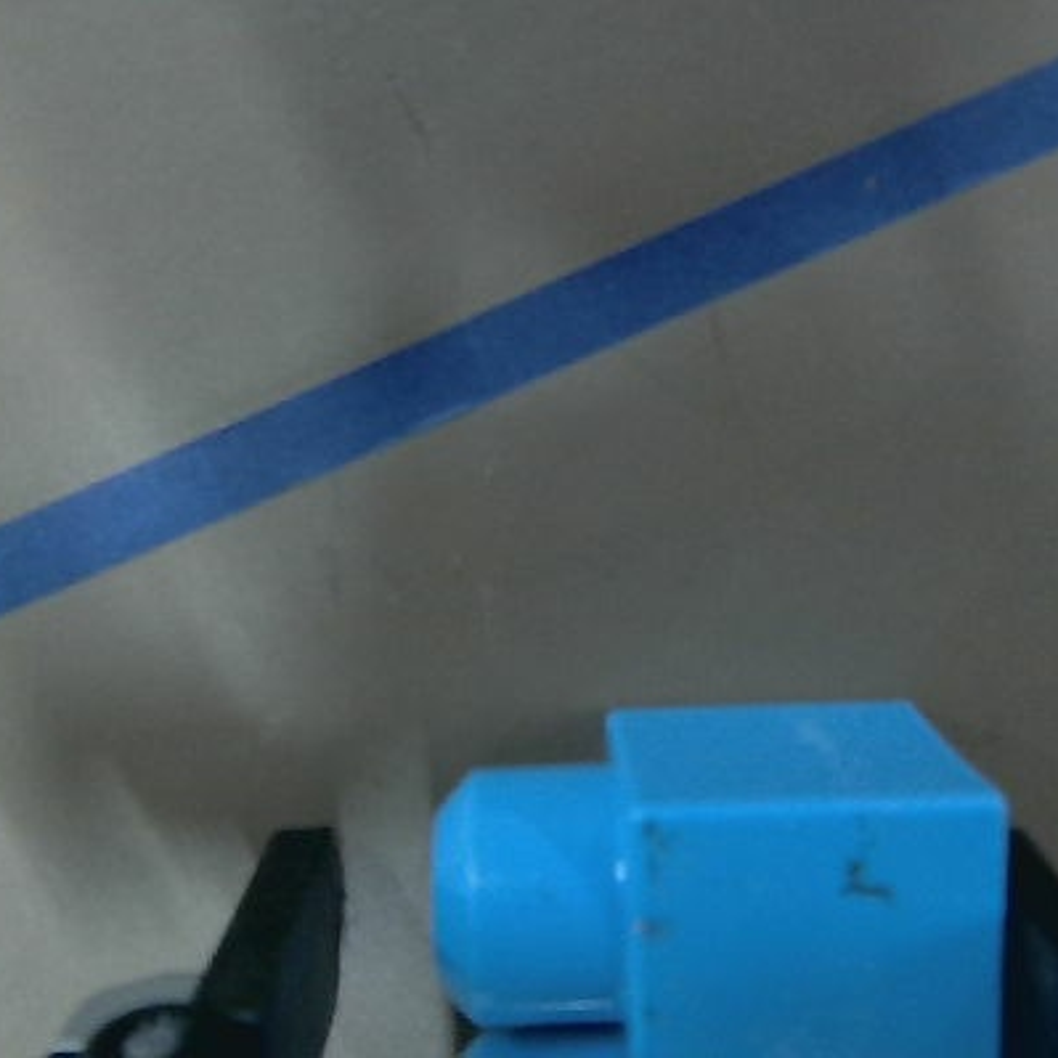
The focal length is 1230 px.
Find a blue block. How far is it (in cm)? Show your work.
Position in the image: (772, 879)
Edge pixels: (436, 880), (1003, 880)
Size in pixels = 1003 − 436 = 567 px
Actual size ≈ 5.8 cm
Depth = focal length × actual size ÷ size in pixels = 1230 × 5.8 ÷ 567 = 12.6 cm
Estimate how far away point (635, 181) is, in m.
0.145
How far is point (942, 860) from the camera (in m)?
0.122
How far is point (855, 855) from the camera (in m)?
0.121
